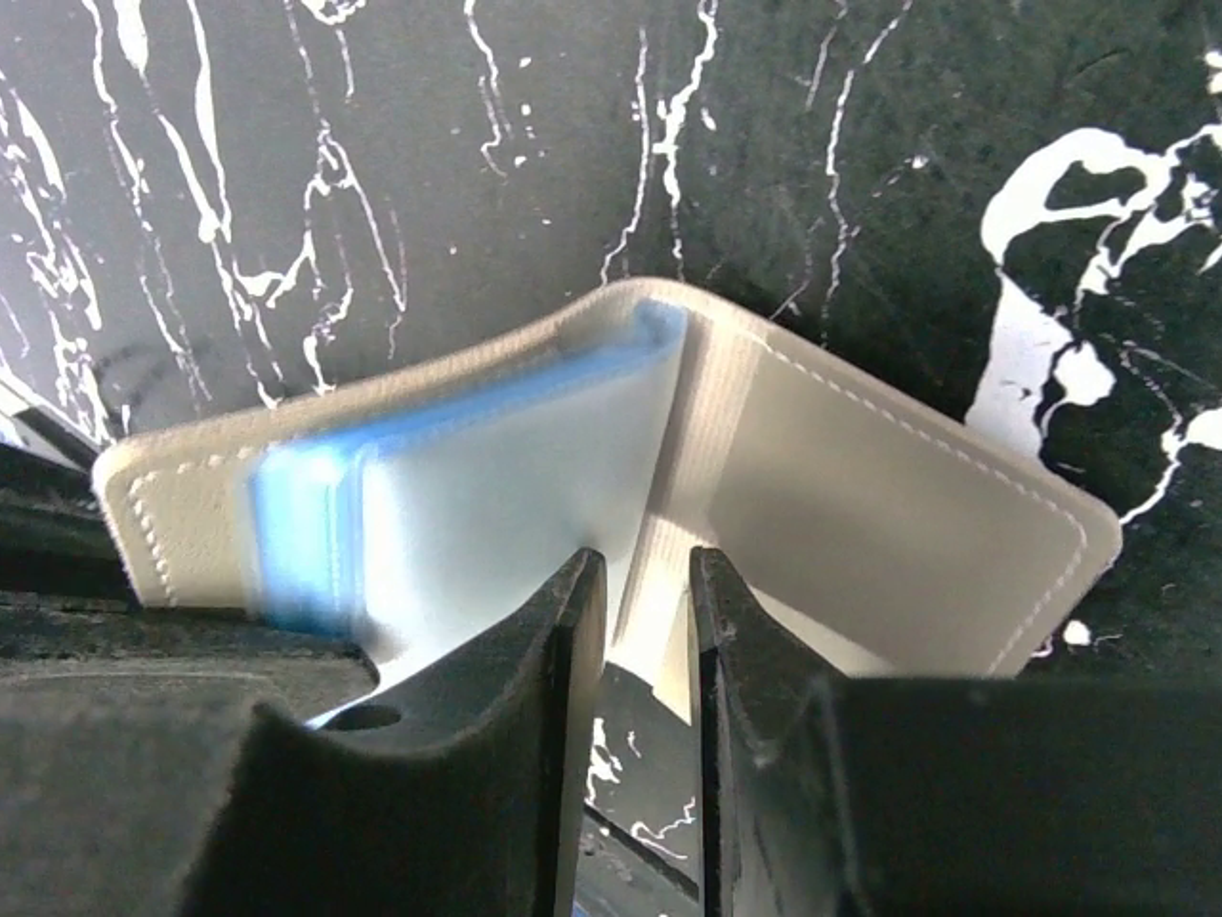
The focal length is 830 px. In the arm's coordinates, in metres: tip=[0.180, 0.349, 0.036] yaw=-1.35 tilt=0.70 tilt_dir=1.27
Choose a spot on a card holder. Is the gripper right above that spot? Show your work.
Card holder: pixel (867, 497)
Where the gripper would land: (687, 526)
Offset right in the image: about 0.034 m
Offset up in the image: about 0.019 m
Image right, in the arm's axes = (cos(yaw), sin(yaw)) = (cos(-1.35), sin(-1.35)) = (0.219, -0.976)
Image up, in the arm's axes = (-sin(yaw), cos(yaw)) = (0.976, 0.219)
Move = offset right * image right + offset up * image up = 0.034 * (0.219, -0.976) + 0.019 * (0.976, 0.219) = (0.026, -0.029) m
Target = tip + move = (0.180, 0.349) + (0.026, -0.029) = (0.206, 0.320) m
Distance to move = sqrt(0.026^2 + (-0.029)^2) = 0.039 m
Lined up (within 0.02 m)? 0.039 >= 0.02, so no
